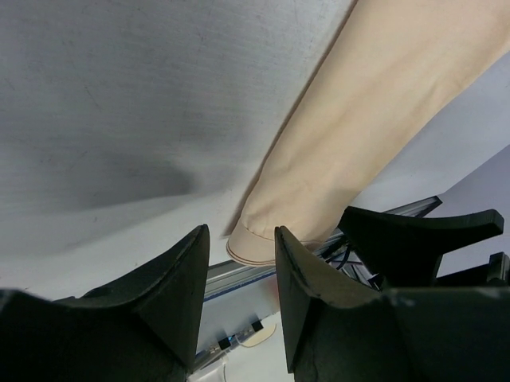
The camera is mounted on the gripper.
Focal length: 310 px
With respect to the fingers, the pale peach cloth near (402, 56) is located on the right.
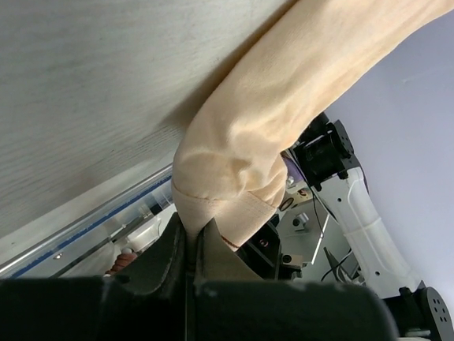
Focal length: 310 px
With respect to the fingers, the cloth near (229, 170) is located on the right.
